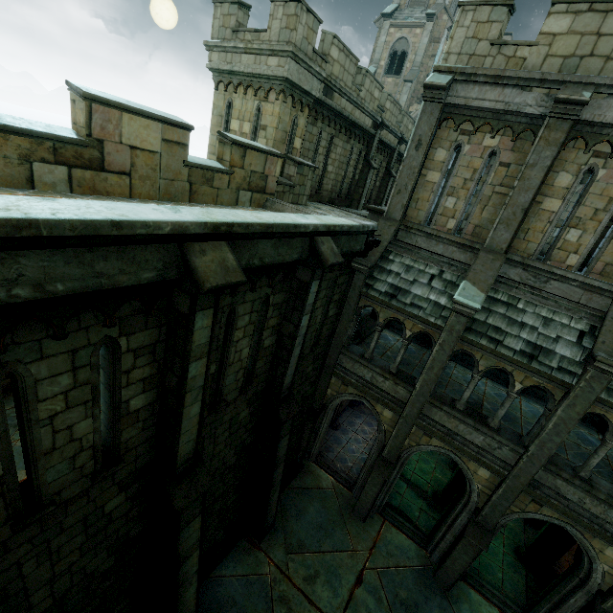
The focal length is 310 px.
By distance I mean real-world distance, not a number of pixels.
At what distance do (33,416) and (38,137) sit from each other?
470 centimetres

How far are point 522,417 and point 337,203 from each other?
12.9 m

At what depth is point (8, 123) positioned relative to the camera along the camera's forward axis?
4934mm

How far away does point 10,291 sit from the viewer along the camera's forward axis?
2787 millimetres

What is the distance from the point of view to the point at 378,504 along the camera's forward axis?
467 inches

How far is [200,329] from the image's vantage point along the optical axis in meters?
4.71

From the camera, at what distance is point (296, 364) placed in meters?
8.36

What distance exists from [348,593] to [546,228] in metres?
12.3

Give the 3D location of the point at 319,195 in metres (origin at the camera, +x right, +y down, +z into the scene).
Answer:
(0.64, -5.46, 15.14)

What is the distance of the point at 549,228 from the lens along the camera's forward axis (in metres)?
8.24

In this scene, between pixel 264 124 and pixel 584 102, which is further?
pixel 264 124

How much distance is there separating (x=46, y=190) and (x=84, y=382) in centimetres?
400

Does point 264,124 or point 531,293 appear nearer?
point 531,293

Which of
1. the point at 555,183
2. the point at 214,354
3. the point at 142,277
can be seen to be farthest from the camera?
the point at 555,183

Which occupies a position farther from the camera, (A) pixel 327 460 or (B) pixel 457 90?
(A) pixel 327 460

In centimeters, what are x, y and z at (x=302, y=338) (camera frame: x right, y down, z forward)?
(-11, 83, 796)

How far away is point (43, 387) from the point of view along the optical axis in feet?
11.9

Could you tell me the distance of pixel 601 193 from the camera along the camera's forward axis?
298 inches

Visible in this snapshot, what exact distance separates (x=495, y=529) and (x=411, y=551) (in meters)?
3.27

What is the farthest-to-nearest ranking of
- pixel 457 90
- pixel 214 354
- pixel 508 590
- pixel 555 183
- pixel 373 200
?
pixel 373 200
pixel 508 590
pixel 457 90
pixel 555 183
pixel 214 354

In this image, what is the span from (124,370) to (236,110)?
1128 centimetres

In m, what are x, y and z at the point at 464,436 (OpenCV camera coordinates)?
(4.84, 3.98, 9.41)

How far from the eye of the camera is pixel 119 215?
10.8 ft
